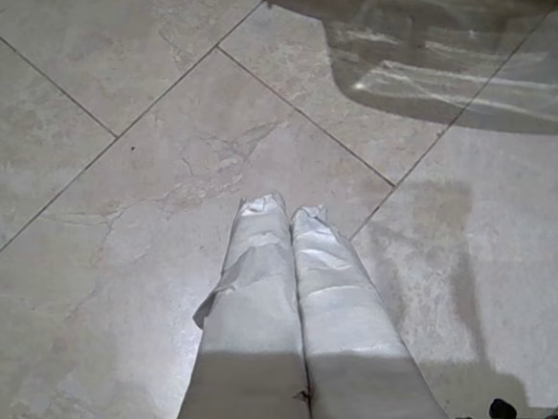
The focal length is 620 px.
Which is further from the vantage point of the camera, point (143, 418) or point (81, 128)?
point (81, 128)

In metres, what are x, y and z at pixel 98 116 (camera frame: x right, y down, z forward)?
(-0.259, -0.131, 0.871)

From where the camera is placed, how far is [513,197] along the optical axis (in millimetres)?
891

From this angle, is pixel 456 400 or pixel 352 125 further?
pixel 352 125

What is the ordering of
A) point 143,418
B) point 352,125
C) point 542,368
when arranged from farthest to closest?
point 352,125 → point 542,368 → point 143,418

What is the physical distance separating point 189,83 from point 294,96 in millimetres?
154

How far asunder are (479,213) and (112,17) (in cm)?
60.6

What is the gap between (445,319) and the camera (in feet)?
2.682

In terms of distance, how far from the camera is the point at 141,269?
0.798 m

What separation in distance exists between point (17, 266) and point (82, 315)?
0.110m

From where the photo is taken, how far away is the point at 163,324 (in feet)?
2.544

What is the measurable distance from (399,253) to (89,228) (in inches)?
16.42

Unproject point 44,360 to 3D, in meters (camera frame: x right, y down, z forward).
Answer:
(-0.295, 0.188, 0.742)

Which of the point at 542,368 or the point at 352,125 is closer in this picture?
the point at 542,368

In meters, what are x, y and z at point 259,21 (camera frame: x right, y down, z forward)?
(-0.032, -0.282, 0.955)

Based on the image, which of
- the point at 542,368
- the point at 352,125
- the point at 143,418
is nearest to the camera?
the point at 143,418

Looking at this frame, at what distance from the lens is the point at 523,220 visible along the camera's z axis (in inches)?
34.62

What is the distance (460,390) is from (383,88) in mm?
438

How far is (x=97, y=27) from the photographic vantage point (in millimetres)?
923

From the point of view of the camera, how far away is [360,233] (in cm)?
85.0

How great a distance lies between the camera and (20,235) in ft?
2.607

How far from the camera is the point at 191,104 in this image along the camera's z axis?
0.893 m

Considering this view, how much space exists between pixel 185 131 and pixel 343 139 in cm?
22.4
